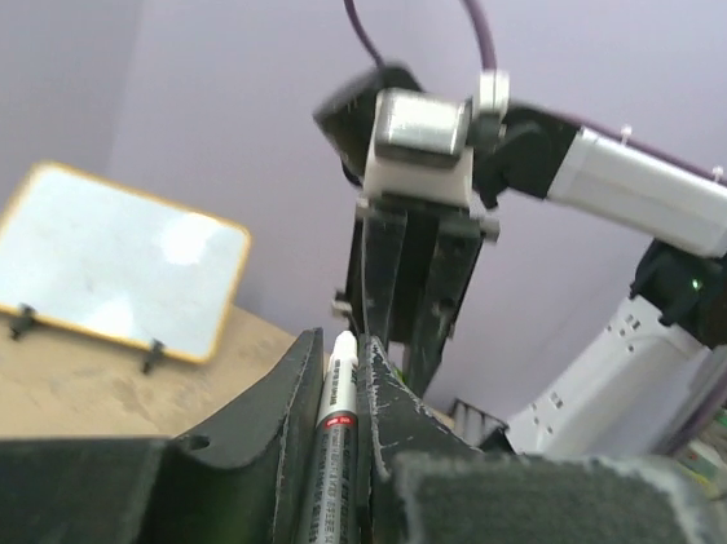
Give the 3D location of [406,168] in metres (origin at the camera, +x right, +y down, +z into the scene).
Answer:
(0.023, -0.054, 0.262)

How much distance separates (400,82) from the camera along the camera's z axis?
0.321m

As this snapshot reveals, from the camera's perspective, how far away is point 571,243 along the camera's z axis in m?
0.739

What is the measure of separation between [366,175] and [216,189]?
652mm

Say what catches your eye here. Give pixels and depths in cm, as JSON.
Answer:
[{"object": "white orange-rimmed whiteboard", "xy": [102, 265], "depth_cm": 65.5}, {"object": "silver-white marker", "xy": [339, 414], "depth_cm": 11.1}]

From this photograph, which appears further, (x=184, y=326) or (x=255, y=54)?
(x=255, y=54)

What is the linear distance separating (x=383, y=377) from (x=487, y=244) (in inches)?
27.14

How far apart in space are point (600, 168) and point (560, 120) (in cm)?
5.4

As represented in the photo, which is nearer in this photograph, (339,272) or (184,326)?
(184,326)

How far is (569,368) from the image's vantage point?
49.8cm

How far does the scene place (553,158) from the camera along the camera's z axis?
0.344 meters

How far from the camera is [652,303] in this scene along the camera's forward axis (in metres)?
0.461

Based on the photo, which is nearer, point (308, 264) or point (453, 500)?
point (453, 500)

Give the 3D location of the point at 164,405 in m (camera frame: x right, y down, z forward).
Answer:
(-0.232, 0.155, 0.591)

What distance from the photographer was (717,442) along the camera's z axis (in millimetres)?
1051

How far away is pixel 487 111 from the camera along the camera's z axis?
0.764 ft

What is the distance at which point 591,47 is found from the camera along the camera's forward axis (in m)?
0.656

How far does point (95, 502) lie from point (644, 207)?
42.7cm
